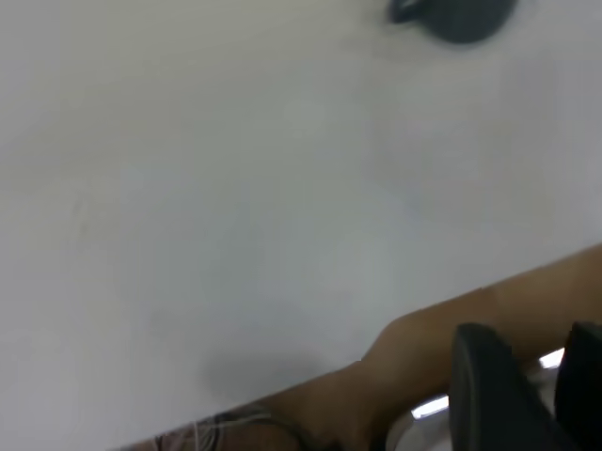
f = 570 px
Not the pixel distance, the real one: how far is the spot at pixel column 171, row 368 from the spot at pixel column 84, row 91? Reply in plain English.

About 28.1 cm, straight-line.

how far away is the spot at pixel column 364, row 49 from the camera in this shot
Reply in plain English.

Roughly 57.3 cm from the viewpoint.

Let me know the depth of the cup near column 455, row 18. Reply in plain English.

56.3 cm, roughly.

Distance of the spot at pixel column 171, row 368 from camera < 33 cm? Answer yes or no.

No

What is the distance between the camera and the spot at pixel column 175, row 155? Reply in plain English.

About 55.5 cm from the camera.

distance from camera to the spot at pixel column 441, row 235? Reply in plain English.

I'd estimate 54.1 cm.

